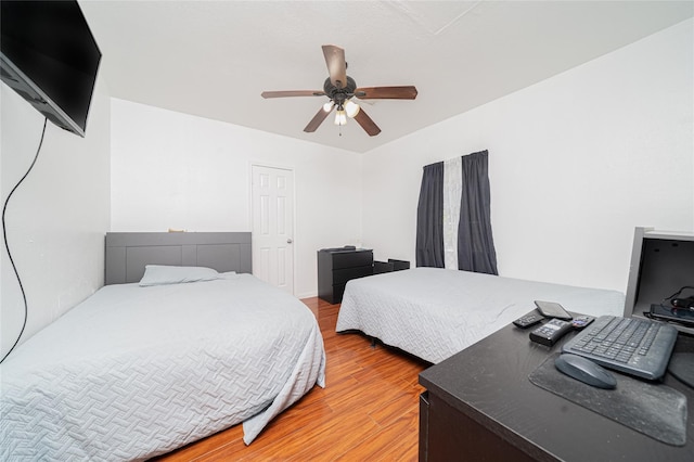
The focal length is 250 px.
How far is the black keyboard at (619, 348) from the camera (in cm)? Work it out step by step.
Endpoints: (564, 343), (664, 375)
Physical size ~ 28.3 cm
Apparent size = sqrt((664 - 564)**2 + (375 - 343)**2) = 105 px
Depth = focal length * physical size / apparent size = 250 * 28.3 / 105 = 67.4 cm
